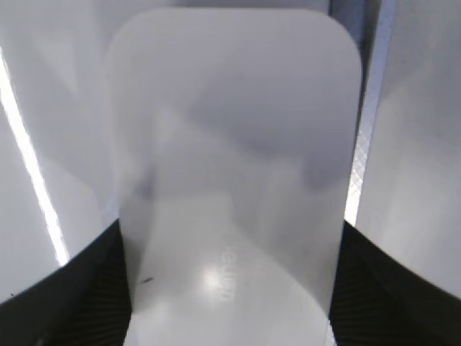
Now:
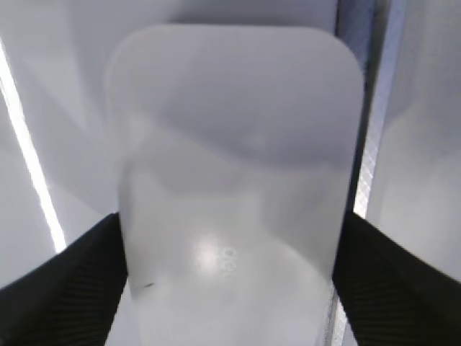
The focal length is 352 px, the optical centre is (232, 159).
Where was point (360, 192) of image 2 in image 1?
[354, 173]
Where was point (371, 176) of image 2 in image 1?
[365, 156]
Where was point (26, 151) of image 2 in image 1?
[17, 132]
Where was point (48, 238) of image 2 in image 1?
[42, 222]
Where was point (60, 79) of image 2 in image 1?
[50, 57]
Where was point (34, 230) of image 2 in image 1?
[27, 213]
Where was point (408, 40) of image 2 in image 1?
[402, 17]
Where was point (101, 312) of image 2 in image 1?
on the gripper
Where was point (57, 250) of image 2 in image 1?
[50, 234]
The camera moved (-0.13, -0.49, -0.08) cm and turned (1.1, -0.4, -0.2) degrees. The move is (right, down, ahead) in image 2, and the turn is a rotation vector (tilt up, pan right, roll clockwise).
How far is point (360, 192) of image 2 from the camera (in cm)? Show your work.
In image 1: (354, 173)
Lens distortion: small
Without the rotation = (354, 173) rotated by (-1.1, 0.4, 0.2) degrees = (357, 180)
Shift in y = 180 - 192 = -12 px
Pixels from centre = 180 - 159 = 21 px
Depth = (focal length * move down - pixels from centre * move ahead) / shift = (352 * (-0.49) - 21 * (-0.08)) / (-12) = (-172.48 - (-1.68)) / (-12) = -170.8 / (-12) = 14.2 cm
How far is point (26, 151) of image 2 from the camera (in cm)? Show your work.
In image 1: (17, 132)
Lens distortion: small
Without the rotation = (17, 132) rotated by (-1.1, 0.4, 0.2) degrees = (21, 138)
Shift in y = 138 - 151 = -13 px
Pixels from centre = 138 - 159 = -21 px
Depth = (focal length * move down - pixels from centre * move ahead) / shift = (352 * (-0.49) - (-21) * (-0.08)) / (-13) = (-172.48 - 1.68) / (-13) = -174.16 / (-13) = 13.4 cm
